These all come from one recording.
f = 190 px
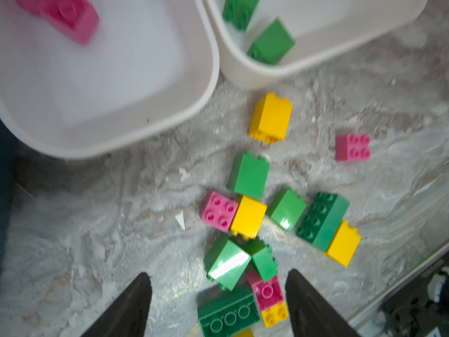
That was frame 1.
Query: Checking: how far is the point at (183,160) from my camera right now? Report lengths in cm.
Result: 21.4 cm
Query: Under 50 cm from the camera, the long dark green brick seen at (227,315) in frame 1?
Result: yes
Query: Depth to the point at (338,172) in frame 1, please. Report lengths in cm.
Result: 26.0 cm
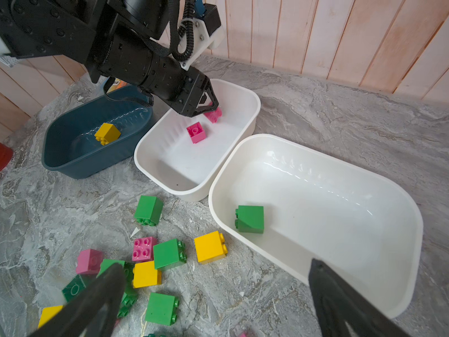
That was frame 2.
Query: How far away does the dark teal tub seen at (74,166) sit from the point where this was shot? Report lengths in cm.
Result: 35.5 cm
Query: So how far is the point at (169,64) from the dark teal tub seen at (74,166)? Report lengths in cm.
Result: 27.7 cm
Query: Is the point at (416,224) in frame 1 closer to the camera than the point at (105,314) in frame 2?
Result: no
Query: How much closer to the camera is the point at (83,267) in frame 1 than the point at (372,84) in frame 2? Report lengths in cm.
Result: 25.7 cm
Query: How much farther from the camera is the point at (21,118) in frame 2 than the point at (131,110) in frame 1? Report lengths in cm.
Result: 38.7 cm
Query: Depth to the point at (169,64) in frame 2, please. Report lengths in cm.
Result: 25.0 cm
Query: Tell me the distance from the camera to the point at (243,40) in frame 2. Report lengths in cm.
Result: 52.2 cm
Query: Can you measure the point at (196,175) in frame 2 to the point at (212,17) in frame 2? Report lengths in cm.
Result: 24.3 cm
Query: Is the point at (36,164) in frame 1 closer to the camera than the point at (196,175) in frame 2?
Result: yes
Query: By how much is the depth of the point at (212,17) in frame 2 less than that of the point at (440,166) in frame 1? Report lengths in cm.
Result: 4.0 cm
